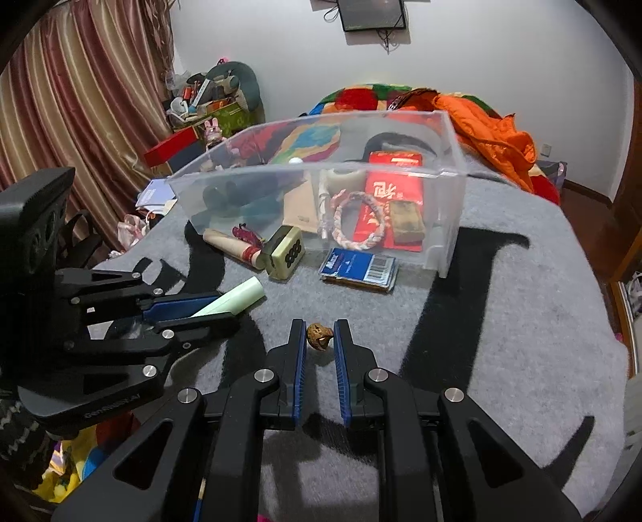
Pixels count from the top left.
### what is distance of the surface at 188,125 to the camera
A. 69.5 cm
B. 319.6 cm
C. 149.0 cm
C

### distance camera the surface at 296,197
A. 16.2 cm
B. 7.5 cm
A

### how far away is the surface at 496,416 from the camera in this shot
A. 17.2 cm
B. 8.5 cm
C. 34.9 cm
B

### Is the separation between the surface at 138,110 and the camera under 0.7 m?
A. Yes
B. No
B

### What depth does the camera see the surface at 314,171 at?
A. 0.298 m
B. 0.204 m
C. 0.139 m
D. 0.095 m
C

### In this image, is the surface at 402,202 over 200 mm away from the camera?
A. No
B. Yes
A

